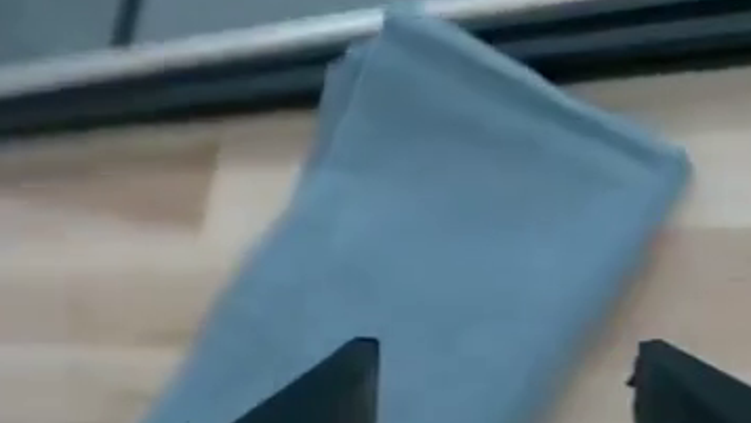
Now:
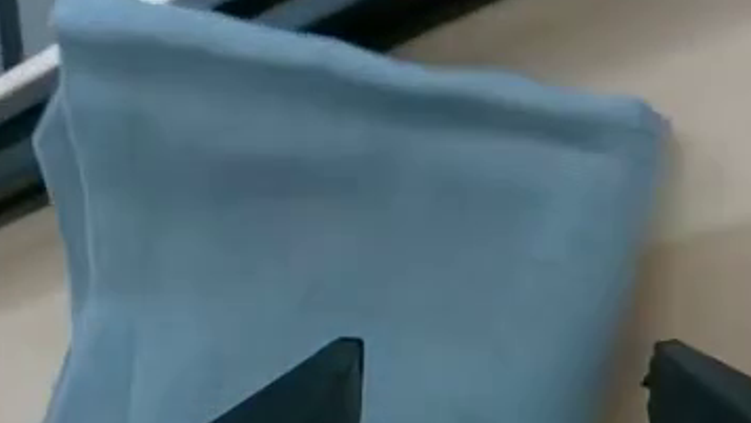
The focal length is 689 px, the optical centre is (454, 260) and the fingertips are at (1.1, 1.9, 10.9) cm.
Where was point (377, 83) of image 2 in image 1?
[549, 99]
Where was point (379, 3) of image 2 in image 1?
[565, 59]
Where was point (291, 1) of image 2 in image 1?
[520, 42]
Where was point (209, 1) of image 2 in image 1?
[476, 26]
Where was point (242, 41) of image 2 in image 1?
[487, 54]
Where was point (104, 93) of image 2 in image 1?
[393, 55]
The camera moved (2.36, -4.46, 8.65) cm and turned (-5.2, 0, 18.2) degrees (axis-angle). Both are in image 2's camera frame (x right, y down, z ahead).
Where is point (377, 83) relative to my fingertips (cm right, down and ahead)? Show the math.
Same point in image 1: (549, 99)
Lens distortion: small
With the camera's turn undone = (549, 99) rotated by (5.2, 0, -18.2) degrees = (485, 10)
Parallax in x = 485 − 377 = 108 px
Pixels from centre = 485 − 454 = 31 px
Depth = (focal length × move right − pixels from centre × move ahead) / parallax = (689 × 2.36 − 31 × 8.65) / 108 = (1626.04 − 268.15) / 108 = 1357.89 / 108 = 12.6 cm
Right of the camera = (x − centre x) × depth / focal length = (377 − 454) × 12.6 / 689 = -1.4 cm
Down from the camera = (y − centre y) × depth / focal length = (83 − 260) × 12.6 / 689 = -3.2 cm
Offset = (right, down, depth) − fingertips = (-1.4, -3.2, 12.6) − (1.1, 1.9, 10.9) = (-2.5, -5.1, 1.7) cm
If I closed now, would that point be between the fingertips? no
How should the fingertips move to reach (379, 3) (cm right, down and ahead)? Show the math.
Same point in image 1: (565, 59)
Lens distortion: small
With the camera's turn undone = (565, 59) rotated by (5.2, 0, -18.2) degrees = (488, -36)
Parallax in x = 488 − 379 = 109 px
Pixels from centre = 488 − 454 = 34 px
Depth = (focal length × move right − pixels from centre × move ahead) / parallax = (689 × 2.36 − 34 × 8.65) / 109 = (1626.04 − 294.1) / 109 = 1331.94 / 109 = 12.2 cm
Right of the camera = (x − centre x) × depth / focal length = (379 − 454) × 12.2 / 689 = -1.3 cm
Down from the camera = (y − centre y) × depth / focal length = (3 − 260) × 12.2 / 689 = -4.6 cm
Offset = (right, down, depth) − fingertips = (-1.3, -4.6, 12.2) − (1.1, 1.9, 10.9) = (-2.4, -6.5, 1.3) cm
If I closed now, would that point be between the fingertips? no
